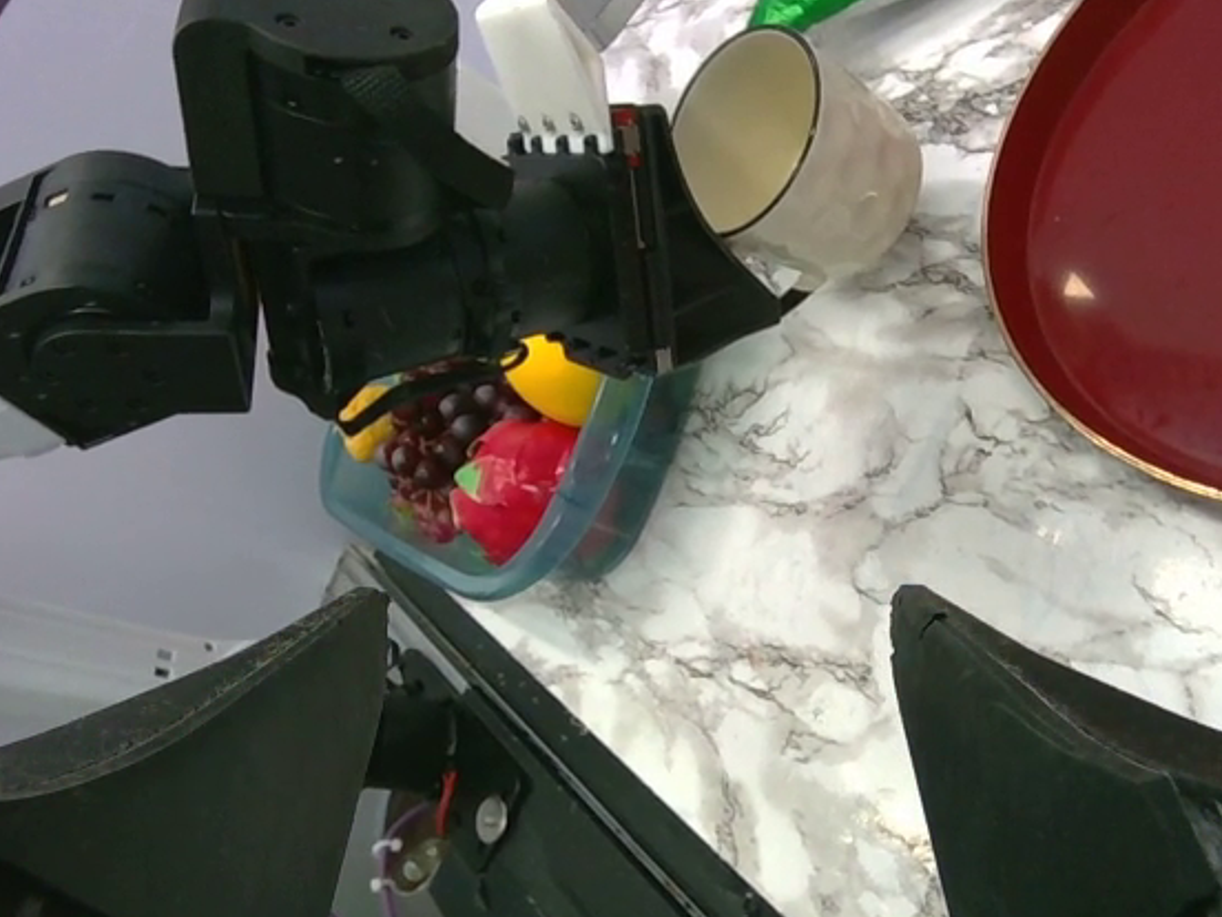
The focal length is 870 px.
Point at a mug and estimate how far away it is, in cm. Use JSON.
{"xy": [802, 167], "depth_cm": 33.9}
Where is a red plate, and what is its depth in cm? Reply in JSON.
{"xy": [1181, 213], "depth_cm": 35.2}
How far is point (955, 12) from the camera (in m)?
0.48
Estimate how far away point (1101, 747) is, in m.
0.08
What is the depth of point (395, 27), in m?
0.22
